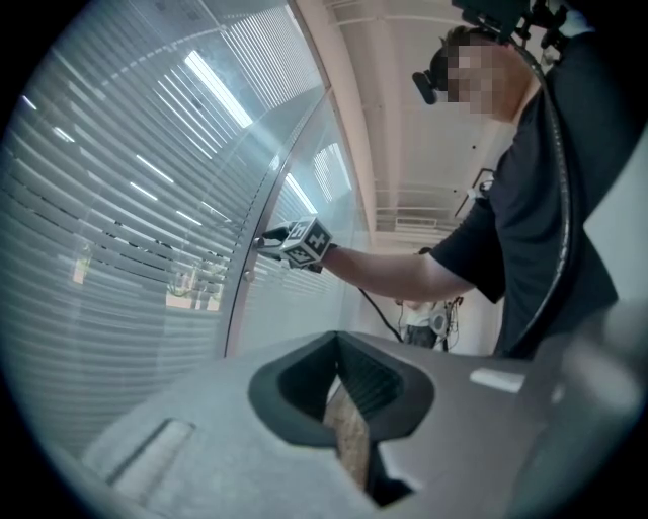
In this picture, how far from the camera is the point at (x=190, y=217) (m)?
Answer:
0.261 m
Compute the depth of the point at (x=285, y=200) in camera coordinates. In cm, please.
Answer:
54.3 cm
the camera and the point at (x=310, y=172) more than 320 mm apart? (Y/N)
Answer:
Y
